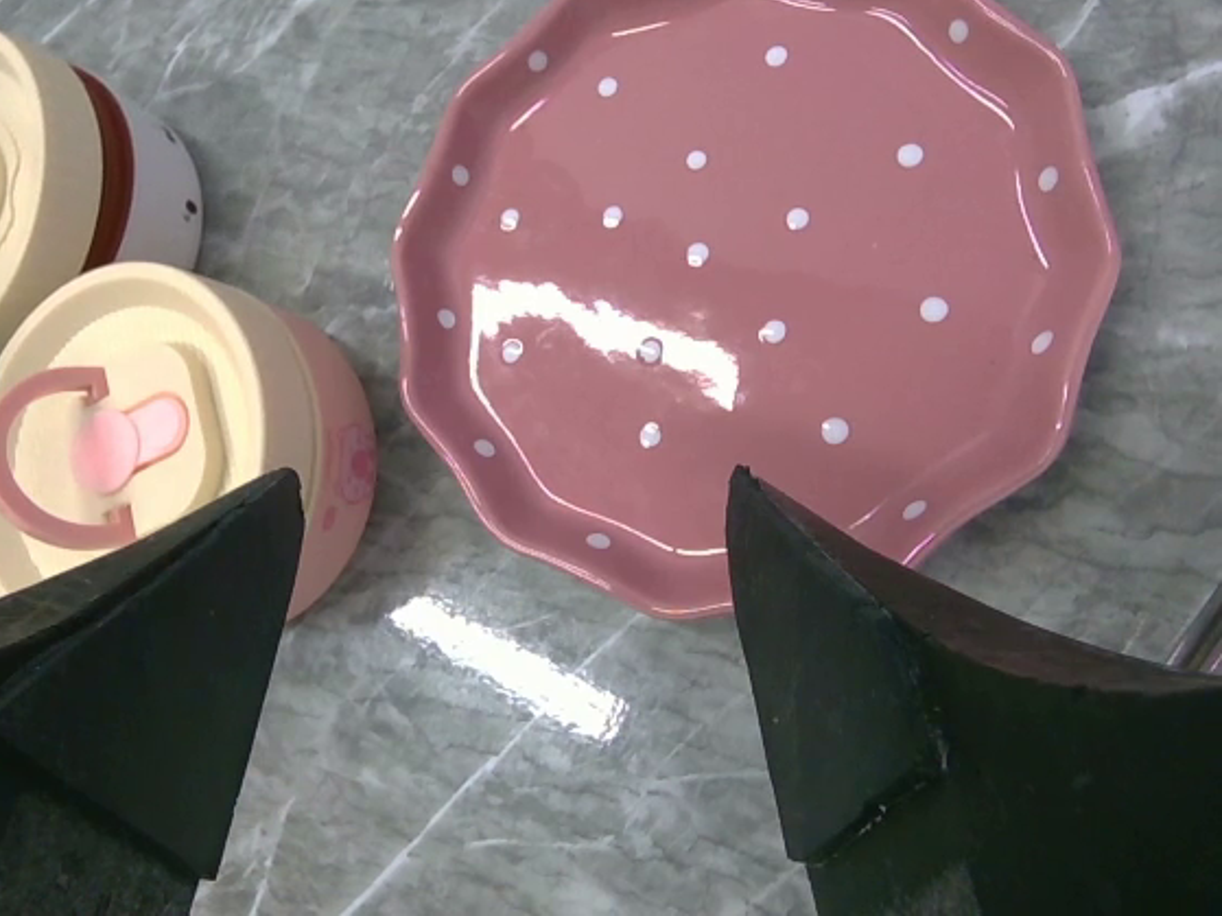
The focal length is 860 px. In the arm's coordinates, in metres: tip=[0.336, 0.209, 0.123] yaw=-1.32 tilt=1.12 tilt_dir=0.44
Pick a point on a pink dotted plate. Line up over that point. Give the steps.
Pink dotted plate: at (764, 210)
Spot straight below the gripper: (662, 521)
Gap right in the picture ≈ 0.034 m
Gap up in the picture ≈ 0.087 m
Picture right, in the arm's axes = (cos(yaw), sin(yaw)) = (cos(-1.32), sin(-1.32)) = (0.248, -0.969)
Picture up, in the arm's axes = (-sin(yaw), cos(yaw)) = (0.969, 0.248)
Move = gap right × picture right + gap up × picture up = 0.034 × (0.248, -0.969) + 0.087 × (0.969, 0.248) = (0.093, -0.011) m
Goal = tip + move = (0.336, 0.209) + (0.093, -0.011) = (0.429, 0.198) m
Distance to move = √(0.093² + (-0.011)²) = 0.094 m
Lined up before the move (within 0.02 m)? 0.094 ≥ 0.02, so no
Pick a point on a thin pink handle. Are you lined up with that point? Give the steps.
Thin pink handle: at (88, 381)
Spot straight below the gripper: (662, 521)
Gap right in the picture ≈ -0.155 m
Gap up in the picture ≈ 0.041 m
Picture right, in the arm's axes = (cos(yaw), sin(yaw)) = (cos(-1.32), sin(-1.32)) = (0.248, -0.969)
Picture up, in the arm's axes = (-sin(yaw), cos(yaw)) = (0.969, 0.248)
Move = gap right × picture right + gap up × picture up = -0.155 × (0.248, -0.969) + 0.041 × (0.969, 0.248) = (0.001, 0.160) m
Goal = tip + move = (0.336, 0.209) + (0.001, 0.160) = (0.337, 0.369) m
Distance to move = √(0.001² + 0.160²) = 0.160 m
Lined up (within 0.02 m)? 0.160 ≥ 0.02, so no
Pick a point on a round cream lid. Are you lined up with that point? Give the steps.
Round cream lid: at (20, 171)
Spot straight below the gripper: (662, 521)
Gap right in the picture ≈ -0.191 m
Gap up in the picture ≈ 0.113 m
Picture right, in the arm's axes = (cos(yaw), sin(yaw)) = (cos(-1.32), sin(-1.32)) = (0.248, -0.969)
Picture up, in the arm's axes = (-sin(yaw), cos(yaw)) = (0.969, 0.248)
Move = gap right × picture right + gap up × picture up = -0.191 × (0.248, -0.969) + 0.113 × (0.969, 0.248) = (0.062, 0.213) m
Goal = tip + move = (0.336, 0.209) + (0.062, 0.213) = (0.398, 0.422) m
Distance to move = √(0.062² + 0.213²) = 0.222 m
Lined up (within 0.02 m)? 0.222 ≥ 0.02, so no
